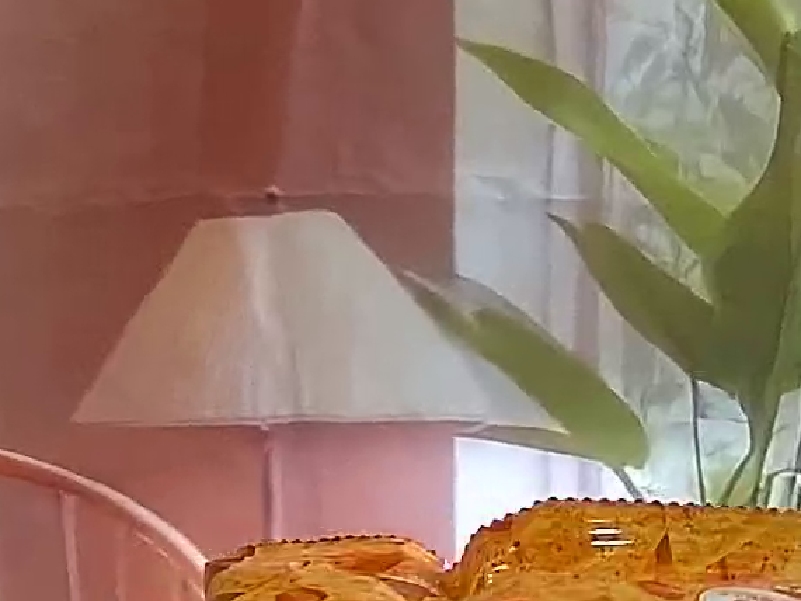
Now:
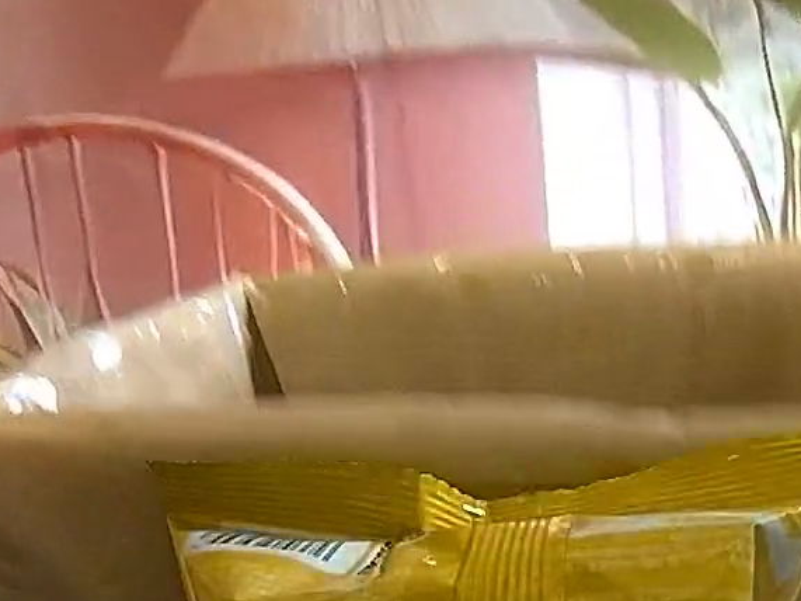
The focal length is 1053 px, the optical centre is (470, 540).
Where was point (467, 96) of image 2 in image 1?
[381, 468]
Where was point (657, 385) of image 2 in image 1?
out of view
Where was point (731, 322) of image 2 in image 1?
out of view
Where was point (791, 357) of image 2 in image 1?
out of view
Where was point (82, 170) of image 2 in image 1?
out of view
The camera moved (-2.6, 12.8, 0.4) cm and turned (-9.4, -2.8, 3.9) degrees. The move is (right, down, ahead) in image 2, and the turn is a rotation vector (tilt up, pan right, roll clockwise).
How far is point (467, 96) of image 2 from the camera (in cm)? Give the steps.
Match in image 1: (381, 468)
Lens distortion: too large to triangulate
Depth by eye: about 58.1 cm
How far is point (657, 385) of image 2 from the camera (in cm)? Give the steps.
Match in image 1: out of view, so can't triangulate
Depth by eye: about 39.0 cm
